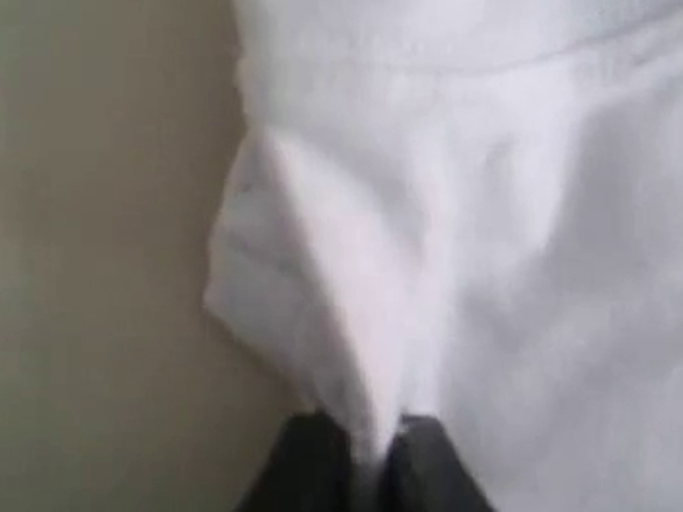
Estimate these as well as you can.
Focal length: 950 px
How far off is the spot at (53, 211) from whoever took this picture, in mm? Return JSON.
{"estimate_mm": 132}
Please compute the straight-line distance between the spot at (504, 12) and the spot at (248, 474). Answer in mm. Return JSON.
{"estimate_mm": 78}
Find the depth of the spot at (248, 474). Answer in mm. Return JSON.
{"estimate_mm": 137}
